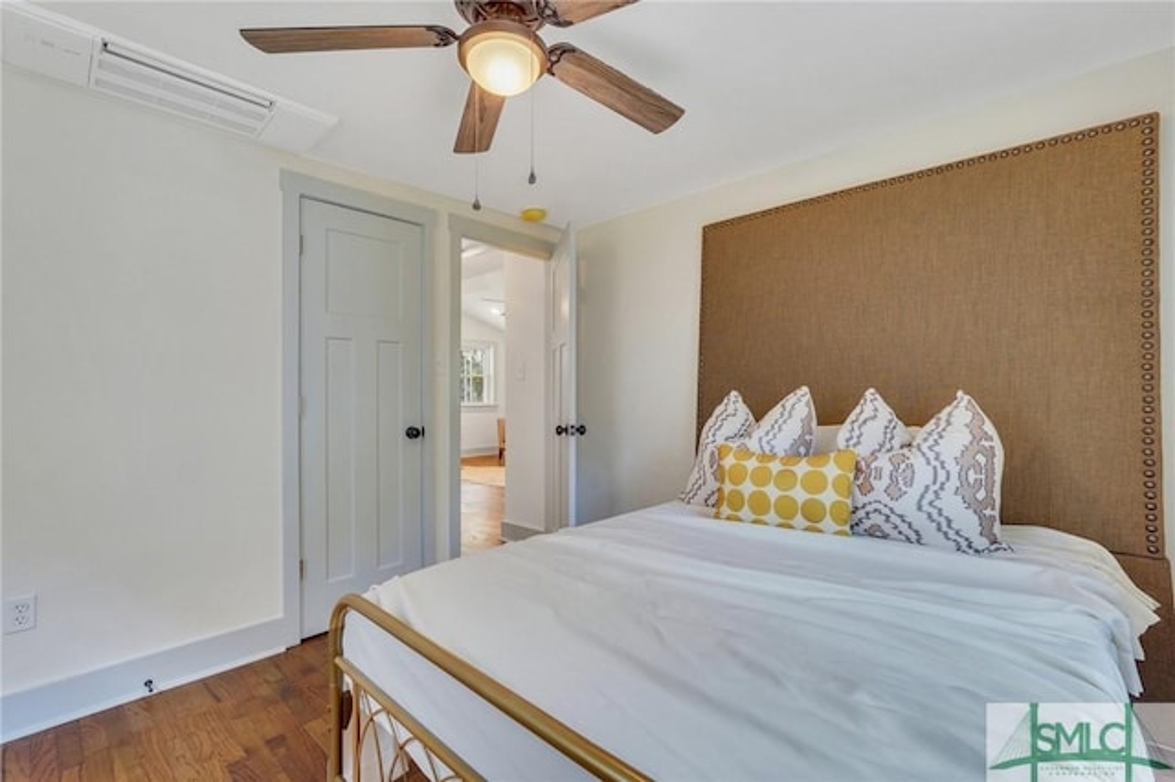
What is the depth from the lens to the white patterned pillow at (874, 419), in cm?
184.1
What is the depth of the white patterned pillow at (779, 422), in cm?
196.7
